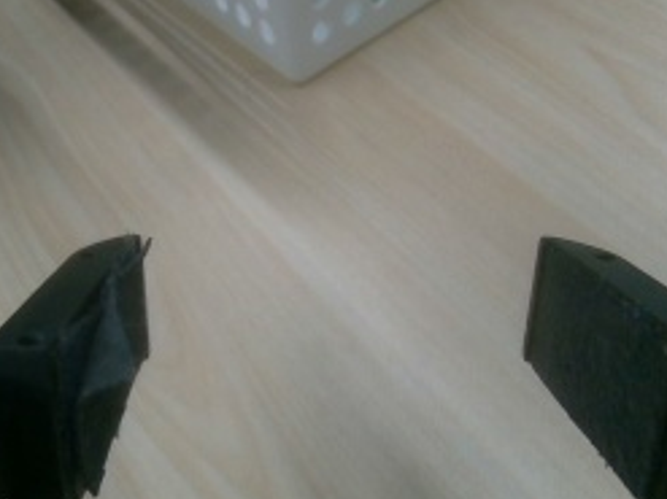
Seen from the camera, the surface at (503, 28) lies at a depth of 24.7 cm.
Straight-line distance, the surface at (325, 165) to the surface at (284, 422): 9.2 cm.
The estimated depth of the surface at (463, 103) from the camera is 22.5 cm.
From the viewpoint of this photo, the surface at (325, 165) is 21.1 cm away.
